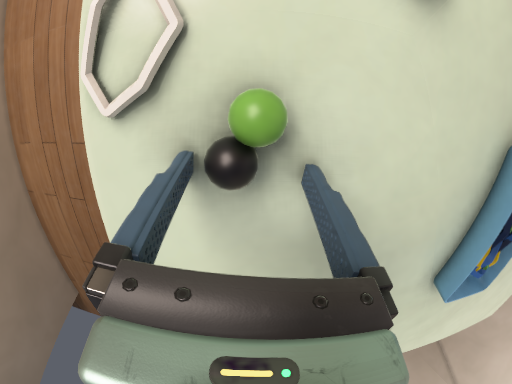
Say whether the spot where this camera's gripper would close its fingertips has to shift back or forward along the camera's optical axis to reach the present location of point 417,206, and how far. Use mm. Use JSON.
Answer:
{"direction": "forward", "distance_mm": 26}

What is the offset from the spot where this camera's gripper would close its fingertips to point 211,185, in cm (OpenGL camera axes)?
(-2.9, -1.3, -0.9)

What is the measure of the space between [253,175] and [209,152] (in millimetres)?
31

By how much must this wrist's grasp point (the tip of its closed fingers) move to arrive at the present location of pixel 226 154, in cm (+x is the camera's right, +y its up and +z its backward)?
(-1.2, 0.4, 3.6)

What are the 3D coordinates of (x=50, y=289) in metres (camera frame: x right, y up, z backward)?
(-1.576, -0.748, -1.165)

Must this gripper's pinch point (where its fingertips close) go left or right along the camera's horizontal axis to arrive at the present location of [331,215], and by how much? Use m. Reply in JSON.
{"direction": "right", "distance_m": 0.043}

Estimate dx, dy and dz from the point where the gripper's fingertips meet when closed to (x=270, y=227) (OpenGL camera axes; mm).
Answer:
(18, -49, -32)

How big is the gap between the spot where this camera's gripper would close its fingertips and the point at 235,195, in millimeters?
28

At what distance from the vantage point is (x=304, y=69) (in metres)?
0.133

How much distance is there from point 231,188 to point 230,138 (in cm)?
3.1

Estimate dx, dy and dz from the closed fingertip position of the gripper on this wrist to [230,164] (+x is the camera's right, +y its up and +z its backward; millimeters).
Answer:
(-9, -2, 36)

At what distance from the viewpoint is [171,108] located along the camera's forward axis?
14.4cm

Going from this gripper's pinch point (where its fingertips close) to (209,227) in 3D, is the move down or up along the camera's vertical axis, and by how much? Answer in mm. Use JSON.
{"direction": "down", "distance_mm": 49}

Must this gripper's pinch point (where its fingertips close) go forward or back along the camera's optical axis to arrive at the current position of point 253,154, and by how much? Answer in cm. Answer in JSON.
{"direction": "back", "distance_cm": 2.8}

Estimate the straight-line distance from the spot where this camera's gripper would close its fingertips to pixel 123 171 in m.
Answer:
0.103

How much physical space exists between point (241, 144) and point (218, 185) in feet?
0.095

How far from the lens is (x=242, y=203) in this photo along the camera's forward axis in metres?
0.186

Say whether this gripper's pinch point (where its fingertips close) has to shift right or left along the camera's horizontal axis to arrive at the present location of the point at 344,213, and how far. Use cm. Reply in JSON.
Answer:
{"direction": "right", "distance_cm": 5.1}

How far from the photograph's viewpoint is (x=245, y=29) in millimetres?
119

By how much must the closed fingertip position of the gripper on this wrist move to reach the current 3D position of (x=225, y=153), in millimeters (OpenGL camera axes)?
(-12, 4, 36)
